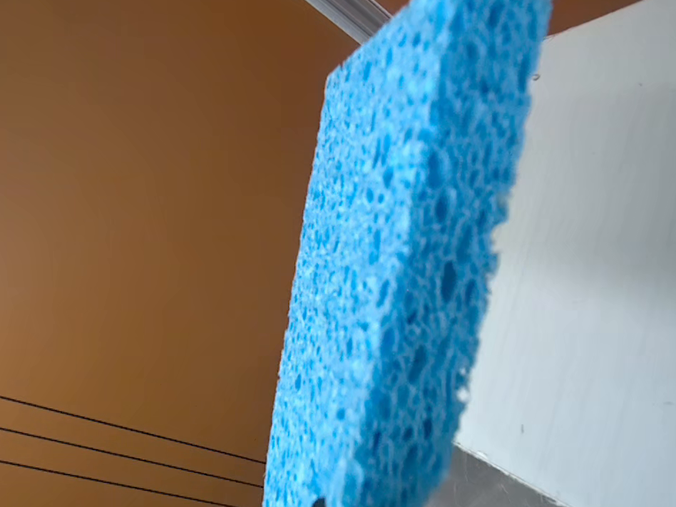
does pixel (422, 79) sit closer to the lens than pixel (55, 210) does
yes

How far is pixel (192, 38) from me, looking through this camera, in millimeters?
614 millimeters

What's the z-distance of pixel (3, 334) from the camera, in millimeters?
592 millimeters

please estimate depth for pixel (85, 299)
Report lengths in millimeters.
620 millimeters

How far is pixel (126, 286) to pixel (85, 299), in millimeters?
49 millimeters

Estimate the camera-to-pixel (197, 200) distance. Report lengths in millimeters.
652 millimeters

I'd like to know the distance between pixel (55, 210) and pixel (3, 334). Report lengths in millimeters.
152 millimeters

